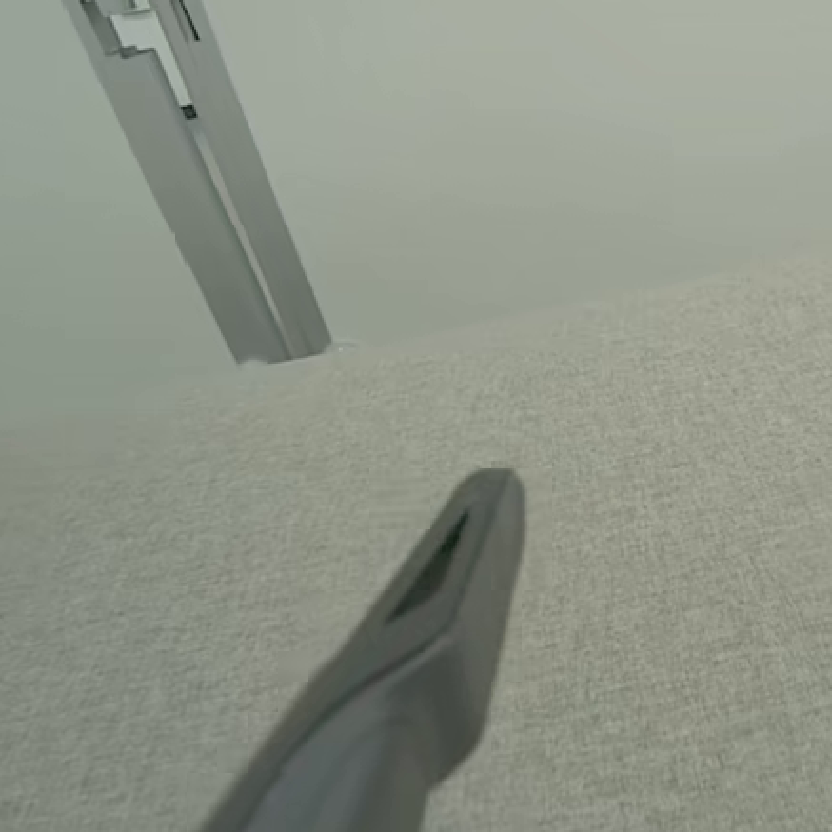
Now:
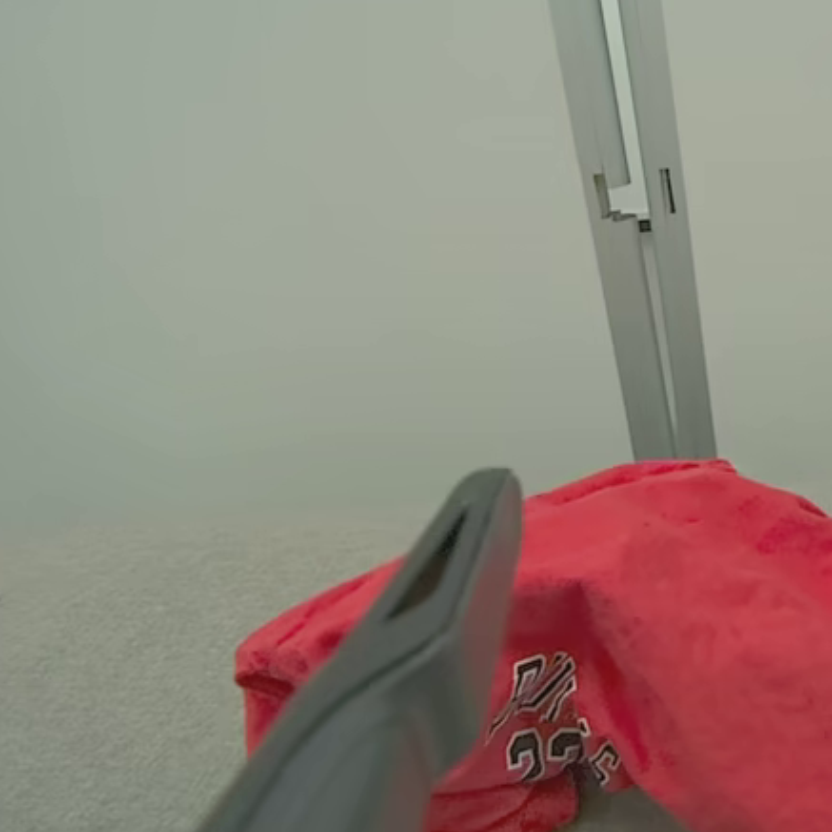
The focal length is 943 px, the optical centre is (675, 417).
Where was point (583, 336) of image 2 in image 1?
[128, 211]
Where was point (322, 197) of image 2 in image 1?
out of view
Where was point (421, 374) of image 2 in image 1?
out of view
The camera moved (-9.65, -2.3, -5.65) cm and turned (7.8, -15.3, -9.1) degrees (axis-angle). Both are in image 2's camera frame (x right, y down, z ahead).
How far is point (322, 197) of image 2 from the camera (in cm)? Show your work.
Same point in image 1: out of view, so can't triangulate
Depth ≈ 78.5 cm
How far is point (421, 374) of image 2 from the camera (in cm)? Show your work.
Same point in image 1: out of view, so can't triangulate
Depth ≈ 83.7 cm
